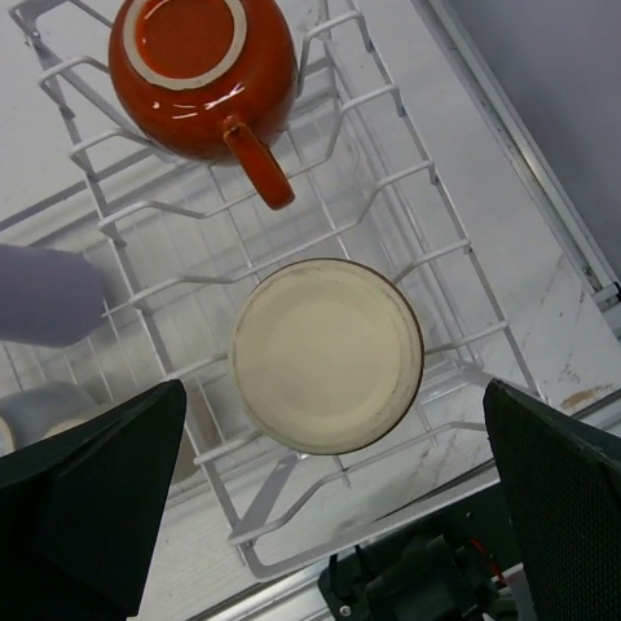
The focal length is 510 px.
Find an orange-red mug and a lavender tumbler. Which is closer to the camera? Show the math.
Orange-red mug: at (202, 70), depth ≈ 20.5 cm
Lavender tumbler: at (35, 296), depth ≈ 37.0 cm
Compare the depths: 20.5 < 37.0
Closer to the camera: orange-red mug
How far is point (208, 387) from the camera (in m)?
0.484
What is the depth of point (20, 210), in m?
0.508
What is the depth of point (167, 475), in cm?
13.4
